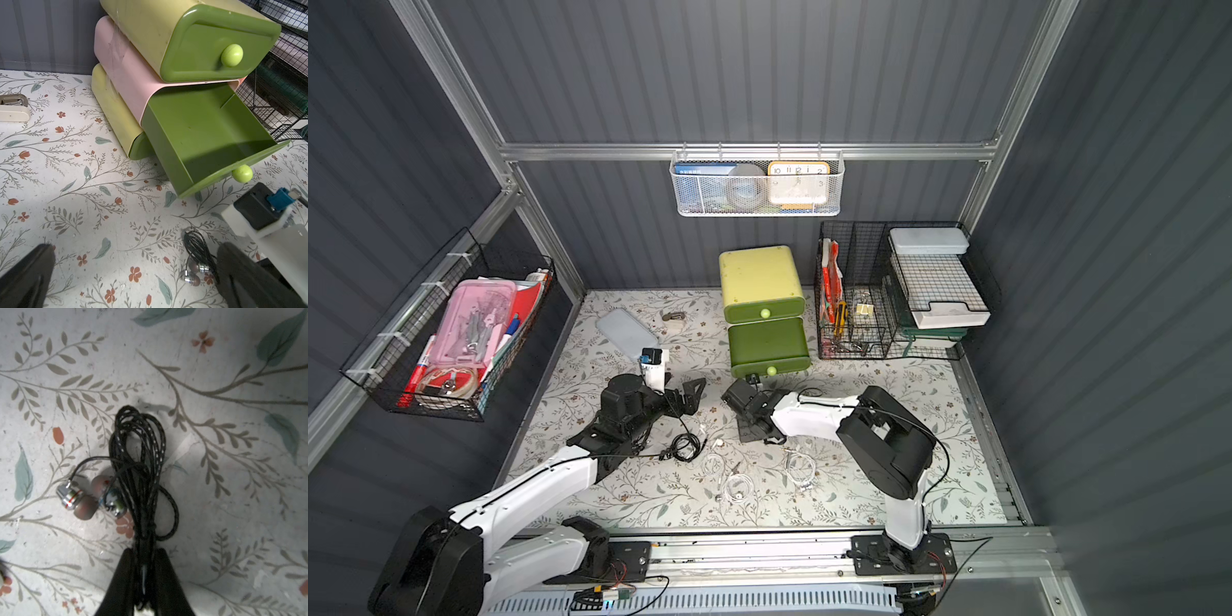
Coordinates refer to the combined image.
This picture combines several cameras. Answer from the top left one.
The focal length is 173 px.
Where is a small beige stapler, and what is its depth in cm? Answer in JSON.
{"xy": [6, 108], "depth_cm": 29.1}
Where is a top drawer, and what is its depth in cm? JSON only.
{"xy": [219, 42], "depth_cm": 20.1}
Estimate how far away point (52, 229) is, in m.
0.22
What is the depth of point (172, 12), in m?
0.17
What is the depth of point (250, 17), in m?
0.20
